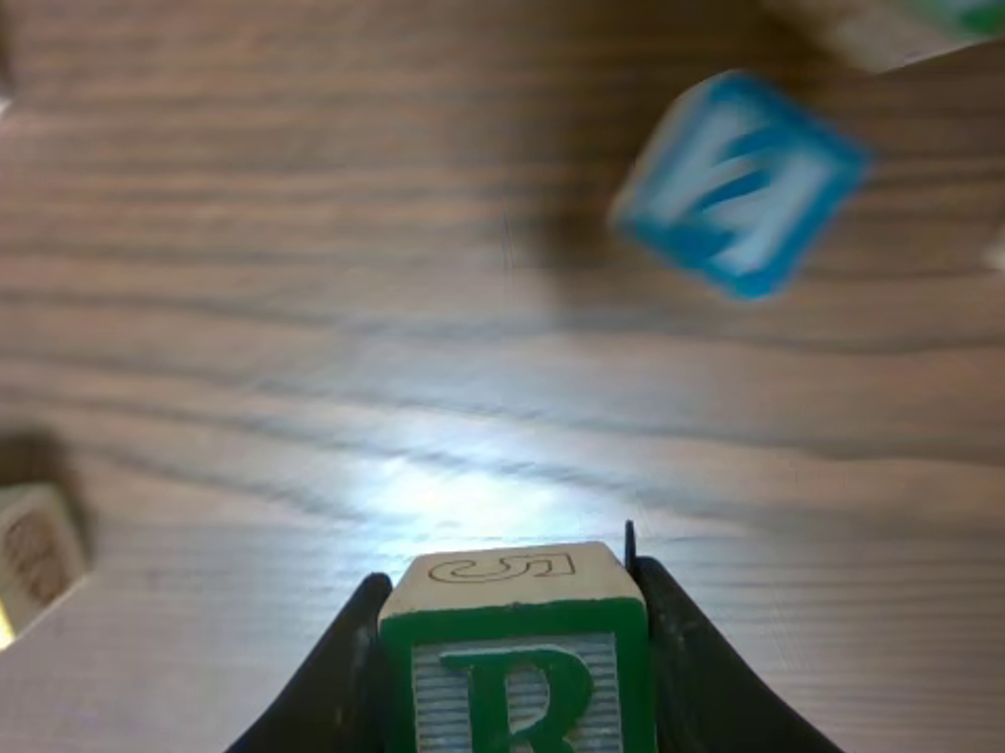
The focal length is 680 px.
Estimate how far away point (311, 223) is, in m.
0.16
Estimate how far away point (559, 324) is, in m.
0.16
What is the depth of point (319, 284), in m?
0.16
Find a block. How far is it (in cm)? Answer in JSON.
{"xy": [745, 177], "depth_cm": 11.6}
